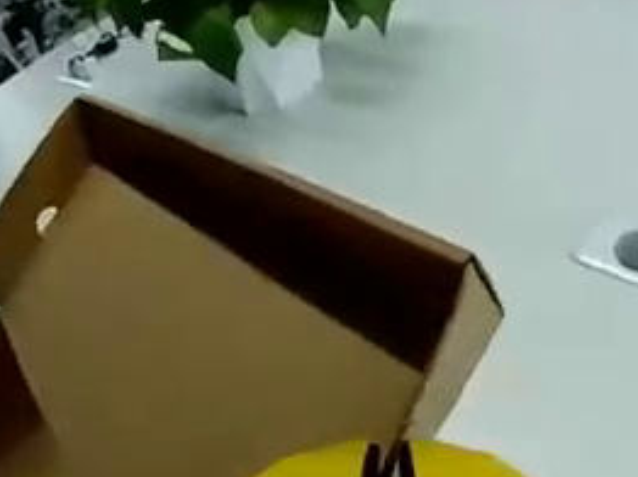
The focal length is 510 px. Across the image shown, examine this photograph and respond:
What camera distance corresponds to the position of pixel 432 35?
0.66 metres

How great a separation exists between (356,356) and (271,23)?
0.40 metres

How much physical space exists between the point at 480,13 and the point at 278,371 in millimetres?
684

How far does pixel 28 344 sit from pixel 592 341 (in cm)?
34.4

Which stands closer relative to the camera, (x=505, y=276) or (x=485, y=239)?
(x=505, y=276)

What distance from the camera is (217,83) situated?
0.72 metres

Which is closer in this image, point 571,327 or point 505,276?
point 571,327

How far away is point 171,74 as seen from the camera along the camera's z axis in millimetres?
818

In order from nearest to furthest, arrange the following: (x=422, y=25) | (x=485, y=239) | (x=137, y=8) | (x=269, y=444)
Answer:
(x=269, y=444) < (x=485, y=239) < (x=137, y=8) < (x=422, y=25)

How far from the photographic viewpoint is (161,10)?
48.4cm

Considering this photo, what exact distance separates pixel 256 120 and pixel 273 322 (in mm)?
450

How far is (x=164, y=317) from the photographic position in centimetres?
21.5

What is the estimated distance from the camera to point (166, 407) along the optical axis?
194 millimetres

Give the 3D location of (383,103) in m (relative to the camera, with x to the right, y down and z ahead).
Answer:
(0.070, -0.150, 0.552)

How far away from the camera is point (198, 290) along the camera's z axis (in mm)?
211

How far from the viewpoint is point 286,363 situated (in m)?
0.17

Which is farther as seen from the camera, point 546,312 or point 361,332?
point 546,312

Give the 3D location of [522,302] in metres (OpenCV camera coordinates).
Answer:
(0.132, 0.043, 0.315)

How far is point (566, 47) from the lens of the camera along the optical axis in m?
0.55

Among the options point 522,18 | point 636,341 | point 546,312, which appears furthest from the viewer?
point 522,18

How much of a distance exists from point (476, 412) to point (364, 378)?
5.75 inches

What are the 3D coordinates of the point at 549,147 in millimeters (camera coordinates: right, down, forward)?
(204, -82, 421)

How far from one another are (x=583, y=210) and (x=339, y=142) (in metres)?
0.25
